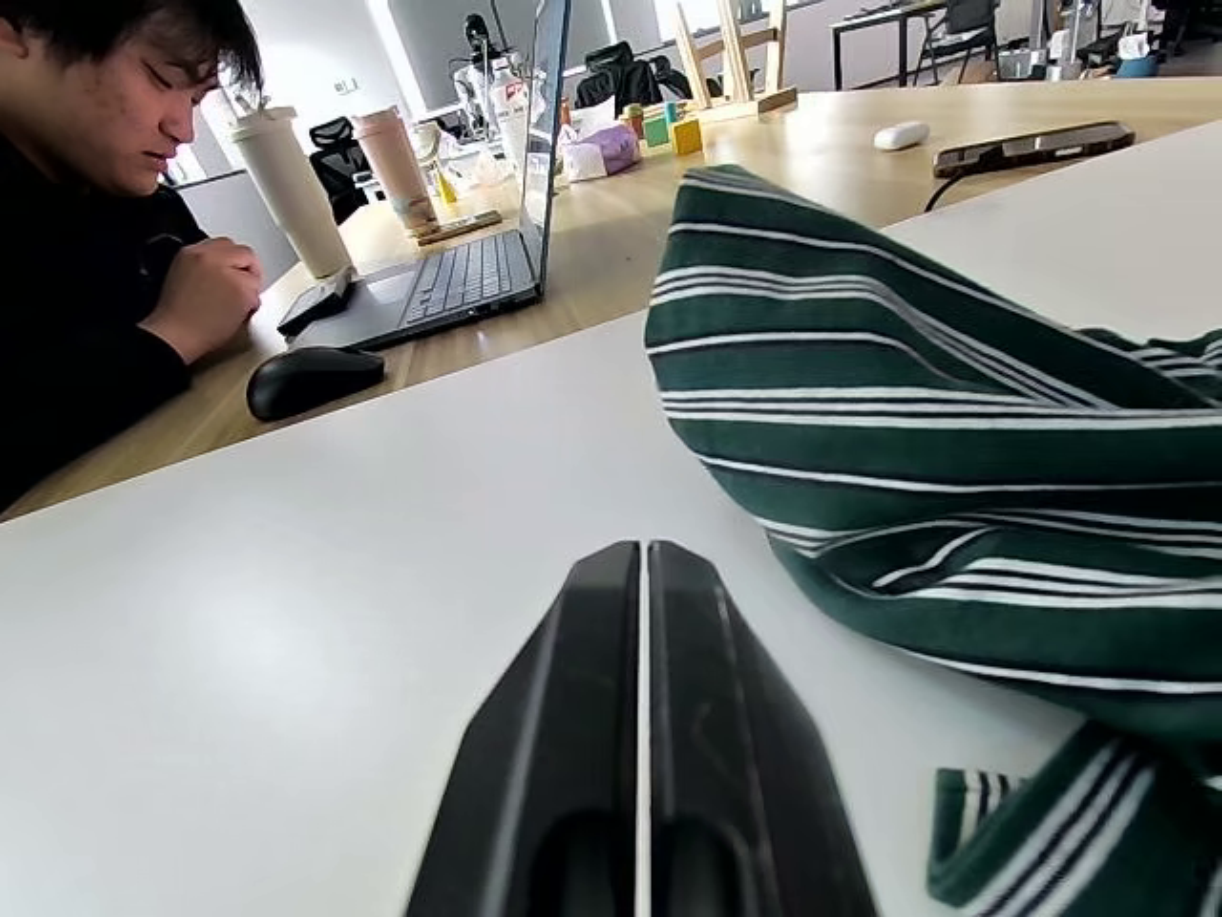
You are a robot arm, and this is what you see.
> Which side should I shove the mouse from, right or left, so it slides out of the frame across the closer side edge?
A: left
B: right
B: right
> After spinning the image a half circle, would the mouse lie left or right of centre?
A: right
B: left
A: right
